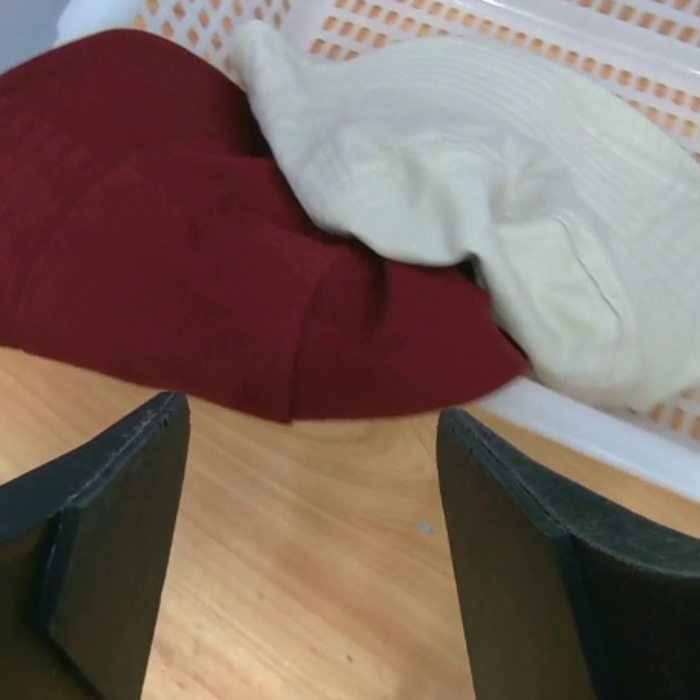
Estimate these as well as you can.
Question: With pixel x growing to the right, is the red hat at column 96, row 239's x-coordinate larger or smaller than the gripper's in the camera image?
Answer: Smaller.

Question: If you widened the canvas to add room next to the red hat at column 96, row 239 on the side away from the beige hat at column 460, row 154, which edge would you extend, left or right?
Answer: Left.

Question: To set a sponge in the same half of the image as the beige hat at column 460, row 154, should the robot put it in the right or left half?
Answer: Right.

